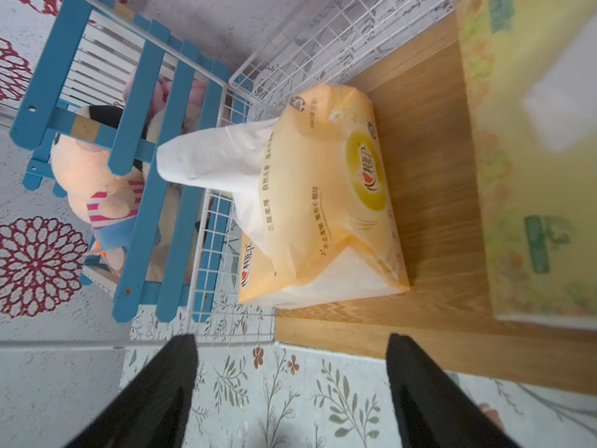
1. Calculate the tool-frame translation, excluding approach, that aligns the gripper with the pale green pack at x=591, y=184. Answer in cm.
right: 7.8 centimetres; up: 5.6 centimetres
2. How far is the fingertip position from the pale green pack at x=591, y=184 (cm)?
about 9.6 centimetres
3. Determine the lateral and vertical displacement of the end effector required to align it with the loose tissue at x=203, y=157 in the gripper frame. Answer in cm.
left: 5.9 centimetres; up: 2.3 centimetres
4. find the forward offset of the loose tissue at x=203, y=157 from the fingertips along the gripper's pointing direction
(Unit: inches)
about 4.5 inches
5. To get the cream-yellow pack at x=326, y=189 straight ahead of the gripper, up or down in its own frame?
up
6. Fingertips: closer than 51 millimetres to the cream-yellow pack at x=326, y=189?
no
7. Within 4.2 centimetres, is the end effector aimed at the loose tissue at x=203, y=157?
no
